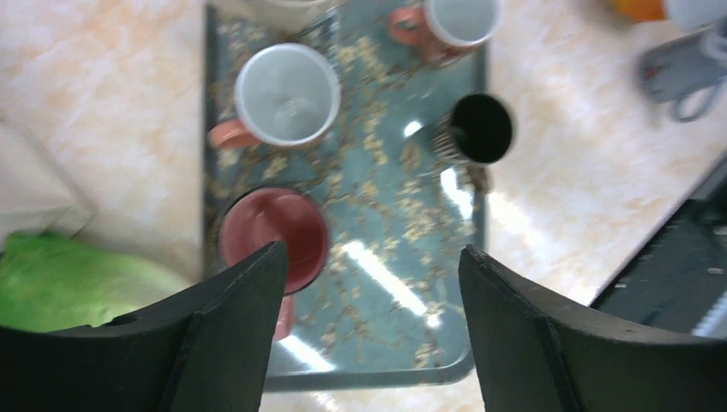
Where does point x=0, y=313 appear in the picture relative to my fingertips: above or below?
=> below
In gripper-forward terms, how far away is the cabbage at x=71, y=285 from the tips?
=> around 6.3 cm
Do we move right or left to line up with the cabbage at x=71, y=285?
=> left
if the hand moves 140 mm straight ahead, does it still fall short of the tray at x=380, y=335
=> no
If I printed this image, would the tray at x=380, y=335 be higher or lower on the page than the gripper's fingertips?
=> lower
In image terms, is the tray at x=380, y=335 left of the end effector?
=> no
